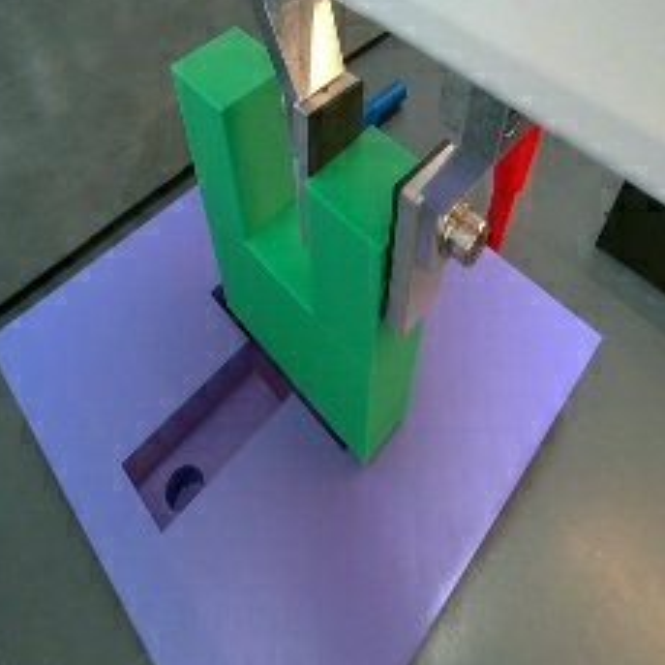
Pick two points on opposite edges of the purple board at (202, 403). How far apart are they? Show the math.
Real size ~ 23.7 cm
Opposite edges: (41, 305), (466, 563)
Size in the image = sqrt((466 - 41)**2 + (563 - 305)**2) = 497 px
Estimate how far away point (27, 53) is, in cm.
31.2
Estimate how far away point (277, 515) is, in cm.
19.4
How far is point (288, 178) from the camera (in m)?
0.191
